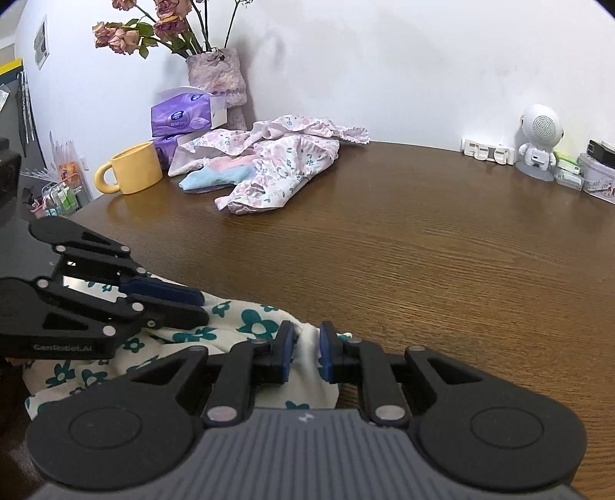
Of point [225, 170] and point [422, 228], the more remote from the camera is point [225, 170].
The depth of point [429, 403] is 6 centimetres.
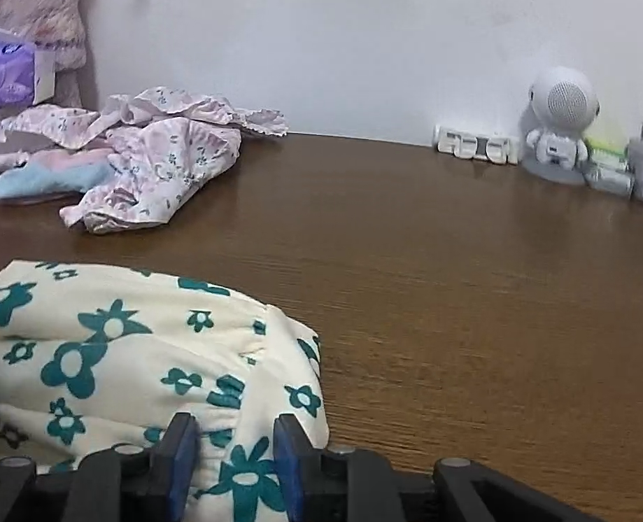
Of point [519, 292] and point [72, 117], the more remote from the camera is point [72, 117].
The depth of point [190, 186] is 41 centimetres.
